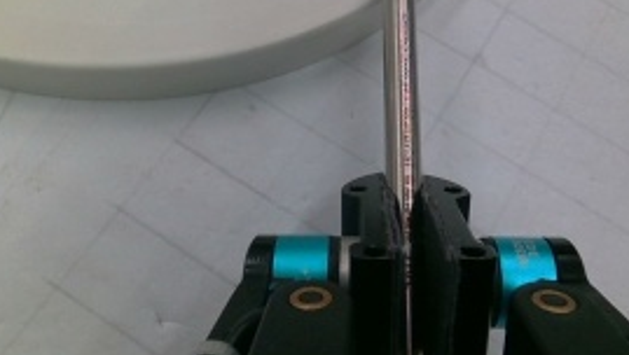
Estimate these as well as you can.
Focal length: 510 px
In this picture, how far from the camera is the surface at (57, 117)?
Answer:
Depth: 0.119 meters.
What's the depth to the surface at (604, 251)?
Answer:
0.113 meters.
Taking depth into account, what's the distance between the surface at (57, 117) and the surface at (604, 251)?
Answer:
It comes to 0.129 meters.
